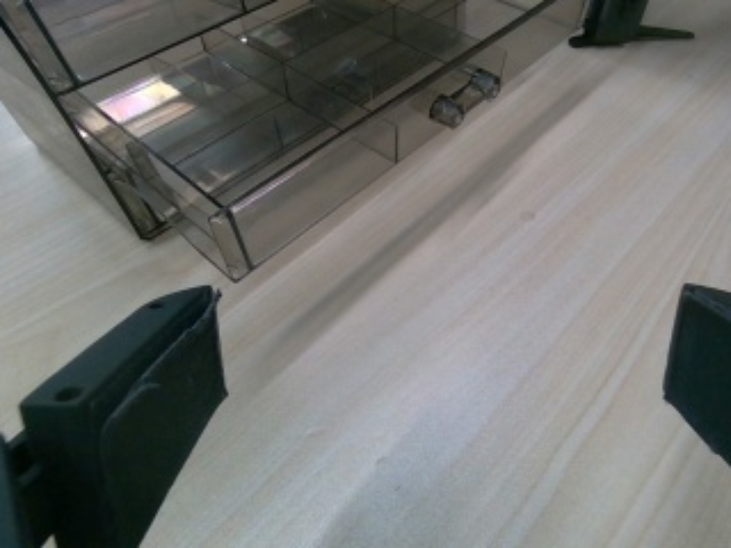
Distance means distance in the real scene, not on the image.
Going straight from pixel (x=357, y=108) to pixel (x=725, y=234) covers 189 millimeters.
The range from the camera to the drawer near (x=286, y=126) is 249 millimeters.
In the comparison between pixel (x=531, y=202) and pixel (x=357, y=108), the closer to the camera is pixel (x=531, y=202).
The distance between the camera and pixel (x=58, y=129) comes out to 198 millimeters.
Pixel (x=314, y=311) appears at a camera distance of 193 millimeters.
